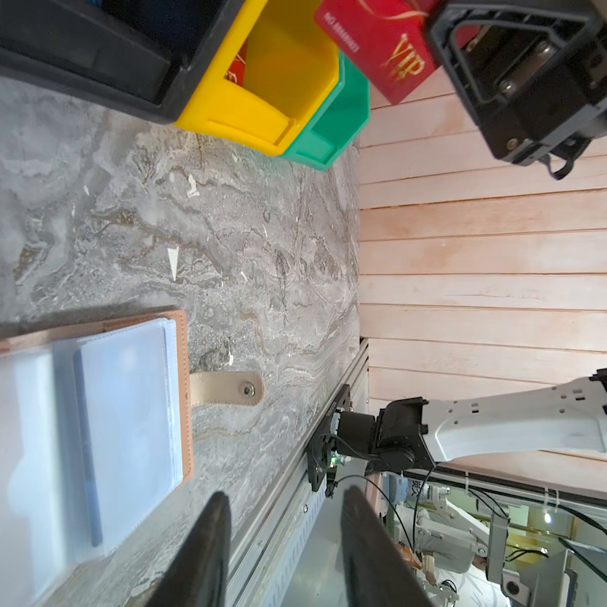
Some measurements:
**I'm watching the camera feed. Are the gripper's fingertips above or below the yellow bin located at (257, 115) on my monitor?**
In the picture, the gripper's fingertips are below the yellow bin located at (257, 115).

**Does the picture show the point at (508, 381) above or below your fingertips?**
In the picture, the point at (508, 381) is above the fingertips.

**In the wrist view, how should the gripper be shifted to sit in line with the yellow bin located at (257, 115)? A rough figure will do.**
Just 15mm left and 96mm up.

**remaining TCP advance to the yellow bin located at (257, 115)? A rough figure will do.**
181mm from the fingertips.

